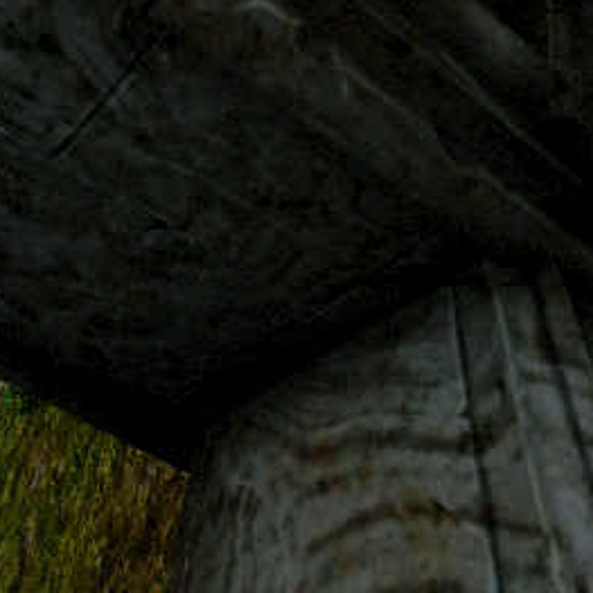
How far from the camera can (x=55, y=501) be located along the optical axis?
2.65 metres

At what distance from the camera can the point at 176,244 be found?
86 centimetres

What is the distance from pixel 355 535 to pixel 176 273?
1.18 ft

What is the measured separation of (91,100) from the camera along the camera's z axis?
71 centimetres

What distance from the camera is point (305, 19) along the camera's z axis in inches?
25.0

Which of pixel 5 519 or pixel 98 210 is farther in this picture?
pixel 5 519

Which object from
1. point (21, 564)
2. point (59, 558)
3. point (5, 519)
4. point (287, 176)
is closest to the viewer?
point (287, 176)

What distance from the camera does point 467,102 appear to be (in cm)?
74

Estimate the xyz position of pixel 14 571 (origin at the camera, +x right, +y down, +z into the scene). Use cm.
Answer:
(-92, 87, 269)

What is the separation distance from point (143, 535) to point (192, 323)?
1374 millimetres

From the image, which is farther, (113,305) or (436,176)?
(113,305)

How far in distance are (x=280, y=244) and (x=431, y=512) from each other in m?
0.32

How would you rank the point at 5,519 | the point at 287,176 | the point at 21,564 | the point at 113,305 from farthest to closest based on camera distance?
the point at 5,519 → the point at 21,564 → the point at 113,305 → the point at 287,176

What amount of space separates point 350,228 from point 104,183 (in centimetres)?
28

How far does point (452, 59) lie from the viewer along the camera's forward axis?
742 millimetres

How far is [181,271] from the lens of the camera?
2.96 feet

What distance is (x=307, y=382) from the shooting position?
1005mm

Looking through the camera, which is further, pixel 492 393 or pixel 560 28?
pixel 560 28

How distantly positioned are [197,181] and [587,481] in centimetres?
47

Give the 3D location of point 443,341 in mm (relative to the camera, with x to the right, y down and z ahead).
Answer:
(162, 43, 804)

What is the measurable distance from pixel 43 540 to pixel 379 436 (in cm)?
210

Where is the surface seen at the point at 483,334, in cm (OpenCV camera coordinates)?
(19, 3, 75)

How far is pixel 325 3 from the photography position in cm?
67
